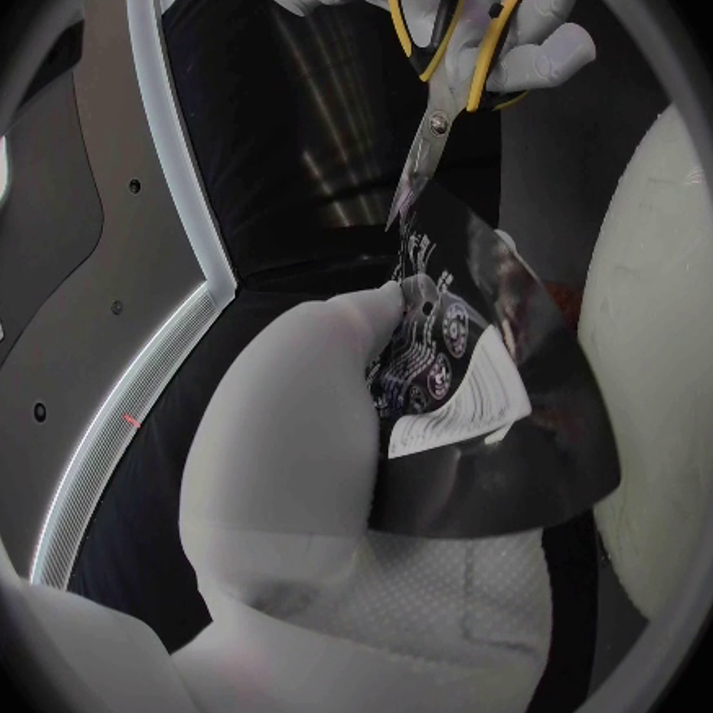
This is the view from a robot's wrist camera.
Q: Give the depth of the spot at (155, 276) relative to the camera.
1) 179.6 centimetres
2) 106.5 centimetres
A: 2)
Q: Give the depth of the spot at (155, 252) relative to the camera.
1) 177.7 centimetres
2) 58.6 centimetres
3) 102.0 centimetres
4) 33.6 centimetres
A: 3)
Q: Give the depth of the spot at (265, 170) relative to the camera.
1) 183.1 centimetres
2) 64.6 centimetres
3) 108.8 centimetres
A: 3)
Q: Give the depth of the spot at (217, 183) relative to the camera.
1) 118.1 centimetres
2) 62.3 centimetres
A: 1)
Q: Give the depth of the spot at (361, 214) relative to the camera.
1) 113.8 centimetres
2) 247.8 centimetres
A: 1)
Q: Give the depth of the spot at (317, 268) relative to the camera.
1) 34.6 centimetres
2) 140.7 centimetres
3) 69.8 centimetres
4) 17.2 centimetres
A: 2)
